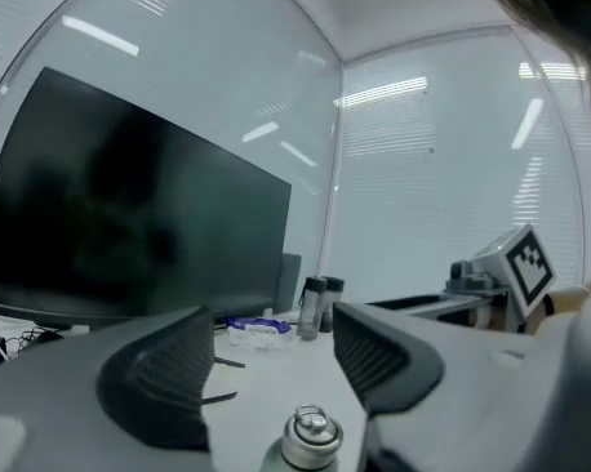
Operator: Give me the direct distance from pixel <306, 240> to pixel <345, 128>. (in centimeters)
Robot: Estimated: 69.9 cm.
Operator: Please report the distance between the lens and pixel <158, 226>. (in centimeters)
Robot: 27.3 cm or so.
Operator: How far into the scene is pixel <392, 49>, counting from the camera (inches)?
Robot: About 33.1 in from the camera.
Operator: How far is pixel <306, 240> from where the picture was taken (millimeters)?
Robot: Somewhere near 898 mm.
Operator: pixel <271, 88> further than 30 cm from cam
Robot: Yep.
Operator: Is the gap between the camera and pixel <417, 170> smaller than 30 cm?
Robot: Nope.
